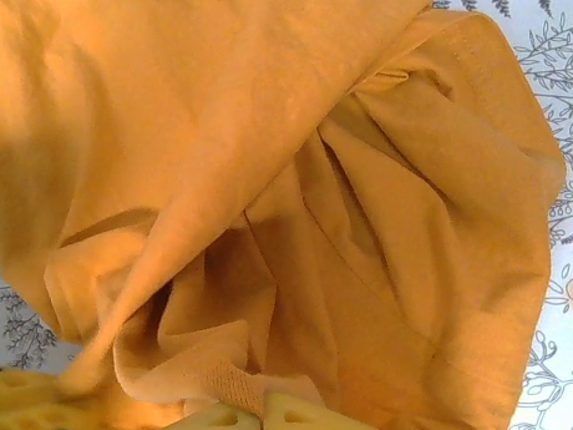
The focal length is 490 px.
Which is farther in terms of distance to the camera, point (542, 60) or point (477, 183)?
point (542, 60)

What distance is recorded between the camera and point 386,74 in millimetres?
229

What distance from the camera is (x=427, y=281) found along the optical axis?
21.5cm

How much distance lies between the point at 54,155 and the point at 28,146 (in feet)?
0.054

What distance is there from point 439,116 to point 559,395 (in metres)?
0.130

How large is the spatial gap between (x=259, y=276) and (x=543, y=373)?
12.9cm

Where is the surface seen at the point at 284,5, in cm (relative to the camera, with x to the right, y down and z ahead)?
(-0.1, -9.5, 22.4)

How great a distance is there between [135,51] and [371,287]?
0.171 meters

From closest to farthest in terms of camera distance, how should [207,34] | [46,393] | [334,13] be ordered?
[46,393] → [334,13] → [207,34]

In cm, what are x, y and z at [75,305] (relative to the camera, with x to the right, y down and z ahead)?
(-10.4, 4.5, 23.2)

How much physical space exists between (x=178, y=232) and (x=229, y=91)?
0.066 meters

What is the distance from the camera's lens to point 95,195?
0.245 metres

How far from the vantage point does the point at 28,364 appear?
253 mm

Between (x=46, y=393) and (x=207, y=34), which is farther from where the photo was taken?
(x=207, y=34)

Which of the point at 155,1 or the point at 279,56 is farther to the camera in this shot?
the point at 155,1

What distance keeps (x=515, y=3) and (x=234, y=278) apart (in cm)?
18.9

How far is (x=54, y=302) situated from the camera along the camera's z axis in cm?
23.5

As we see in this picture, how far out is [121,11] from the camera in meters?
0.258

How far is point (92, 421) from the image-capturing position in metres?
0.193

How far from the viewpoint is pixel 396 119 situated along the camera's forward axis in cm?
22.2

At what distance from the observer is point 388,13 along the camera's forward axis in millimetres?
224

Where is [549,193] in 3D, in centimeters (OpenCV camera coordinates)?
(11.4, -0.9, 21.8)

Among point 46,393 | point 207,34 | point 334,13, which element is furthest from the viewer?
point 207,34
